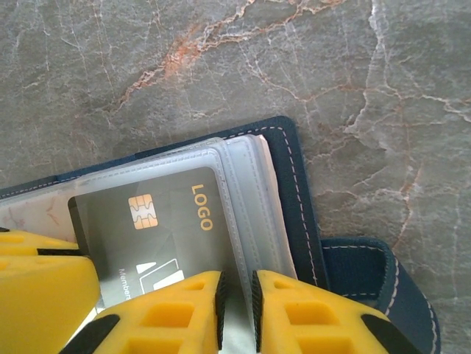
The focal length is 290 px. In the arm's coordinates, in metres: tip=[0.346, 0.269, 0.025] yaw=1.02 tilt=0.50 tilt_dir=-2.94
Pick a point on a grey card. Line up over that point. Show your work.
Grey card: pixel (154, 221)
Where the gripper would land: (239, 283)
Error right in the image ≈ -0.027 m
Error up in the image ≈ 0.020 m
Image right, in the arm's axes = (cos(yaw), sin(yaw)) = (cos(1.02), sin(1.02)) = (0.523, 0.852)
Image up, in the arm's axes = (-sin(yaw), cos(yaw)) = (-0.852, 0.523)
Move = error right · image right + error up · image up = -0.027 · (0.523, 0.852) + 0.020 · (-0.852, 0.523) = (-0.031, -0.013) m
Target = tip + move = (0.346, 0.269) + (-0.031, -0.013) = (0.315, 0.256) m
Distance to move = √((-0.031)² + (-0.013)²) = 0.034 m
Lined up to begin with (within 0.02 m)? 0.034 ≥ 0.02, so no
